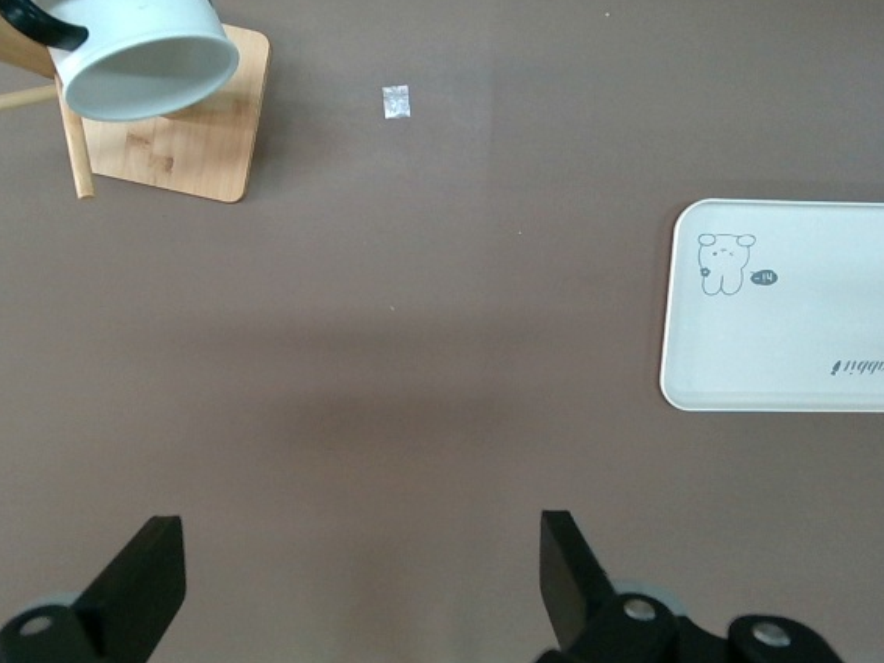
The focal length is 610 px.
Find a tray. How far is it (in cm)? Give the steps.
Position in the image: (781, 308)
Opposite edges: (779, 202), (779, 411)
Apparent size = 411 − 202 = 209 px
True size ≈ 21.8 cm
Depth = focal length × true size / apparent size = 610 × 21.8 / 209 = 63.6 cm
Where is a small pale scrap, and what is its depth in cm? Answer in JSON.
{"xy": [393, 95], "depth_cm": 57.3}
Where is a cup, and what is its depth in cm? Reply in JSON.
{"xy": [127, 22], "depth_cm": 28.7}
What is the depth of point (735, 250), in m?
0.606
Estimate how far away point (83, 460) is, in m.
0.625
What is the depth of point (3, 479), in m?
0.626
